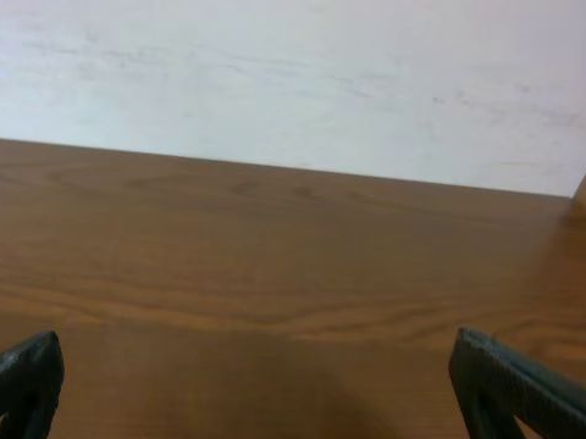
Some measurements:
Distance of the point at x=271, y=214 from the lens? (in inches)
19 inches
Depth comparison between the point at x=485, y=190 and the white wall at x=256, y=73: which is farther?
the point at x=485, y=190
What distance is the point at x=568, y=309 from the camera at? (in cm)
42 centimeters
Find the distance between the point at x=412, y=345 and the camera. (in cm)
34 centimeters
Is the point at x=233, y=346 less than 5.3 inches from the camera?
no
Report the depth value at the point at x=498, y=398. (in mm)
81 millimeters
